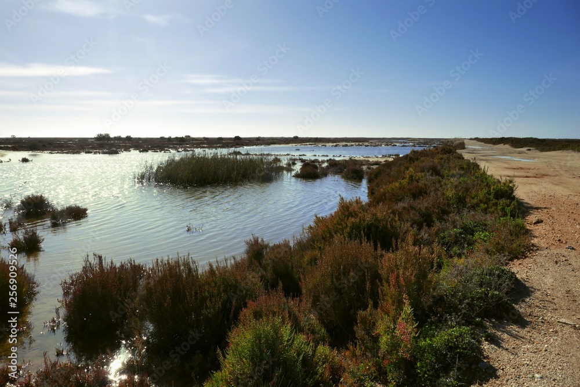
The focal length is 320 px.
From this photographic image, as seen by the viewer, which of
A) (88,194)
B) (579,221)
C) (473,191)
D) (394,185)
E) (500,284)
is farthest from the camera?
(88,194)

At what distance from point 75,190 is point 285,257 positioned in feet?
53.2

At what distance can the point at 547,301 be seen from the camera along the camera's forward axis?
4285 millimetres

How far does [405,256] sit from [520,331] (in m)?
1.54

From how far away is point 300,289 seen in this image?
19.2 ft

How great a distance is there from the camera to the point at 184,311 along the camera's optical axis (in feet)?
14.2

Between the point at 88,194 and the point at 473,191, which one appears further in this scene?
the point at 88,194

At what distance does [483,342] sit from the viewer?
141 inches

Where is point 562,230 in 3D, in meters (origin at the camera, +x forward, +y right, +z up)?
(6.98, 6.00, -0.81)

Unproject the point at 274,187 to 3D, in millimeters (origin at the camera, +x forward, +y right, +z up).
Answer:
(20578, -1036, 415)

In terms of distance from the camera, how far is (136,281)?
217 inches

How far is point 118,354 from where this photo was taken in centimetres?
425

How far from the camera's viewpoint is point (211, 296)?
183 inches

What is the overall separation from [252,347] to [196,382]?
3.73ft

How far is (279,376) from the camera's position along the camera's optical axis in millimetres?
3076

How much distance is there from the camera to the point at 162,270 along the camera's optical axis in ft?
15.9

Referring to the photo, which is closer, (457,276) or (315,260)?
(457,276)

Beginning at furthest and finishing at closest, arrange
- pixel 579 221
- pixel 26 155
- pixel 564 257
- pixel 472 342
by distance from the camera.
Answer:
pixel 26 155 → pixel 579 221 → pixel 564 257 → pixel 472 342

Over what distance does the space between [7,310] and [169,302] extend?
123 inches

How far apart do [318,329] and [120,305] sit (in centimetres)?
310

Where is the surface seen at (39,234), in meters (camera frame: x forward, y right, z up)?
(9.66, -7.65, -1.26)

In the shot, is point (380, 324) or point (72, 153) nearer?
point (380, 324)

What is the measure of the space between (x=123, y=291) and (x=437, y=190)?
9460 millimetres
